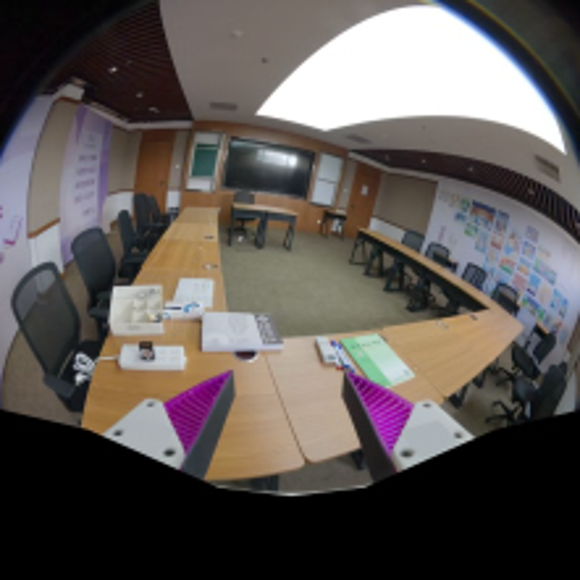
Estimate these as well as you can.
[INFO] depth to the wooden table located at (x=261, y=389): 62 cm
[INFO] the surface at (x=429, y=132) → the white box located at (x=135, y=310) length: 386 cm
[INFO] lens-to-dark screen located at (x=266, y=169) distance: 517 cm
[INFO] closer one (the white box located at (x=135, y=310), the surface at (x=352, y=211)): The white box located at (x=135, y=310)
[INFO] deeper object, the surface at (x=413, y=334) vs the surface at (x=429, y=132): The surface at (x=429, y=132)
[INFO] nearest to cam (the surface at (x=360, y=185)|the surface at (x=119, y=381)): The surface at (x=119, y=381)
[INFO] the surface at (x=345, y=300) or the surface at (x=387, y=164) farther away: The surface at (x=387, y=164)
